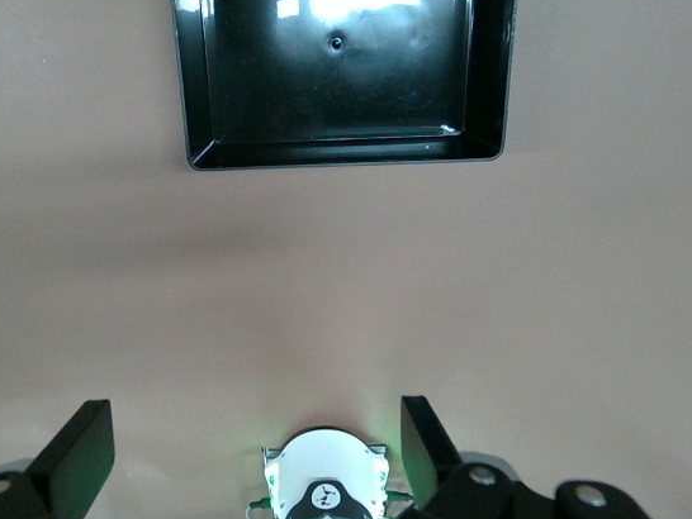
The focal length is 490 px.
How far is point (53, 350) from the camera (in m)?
0.716
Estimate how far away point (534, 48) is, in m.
0.555
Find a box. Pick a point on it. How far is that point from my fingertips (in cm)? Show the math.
Where the fingertips would meet: pixel (257, 407), depth ≈ 16.4 cm
Box: pixel (491, 48), depth ≈ 51.5 cm
Forward = object depth - fingertip depth = 51.5 - 16.4 = 35.1 cm
Right of the fingertips ≈ 22.4 cm
Down from the fingertips ≈ -25.0 cm
Straight-line distance = sqrt(forward^2 + right^2 + down^2) = sqrt(35.1^2 + 22.4^2 + (-25.0)^2) = 48.6 cm
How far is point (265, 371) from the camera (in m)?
0.712
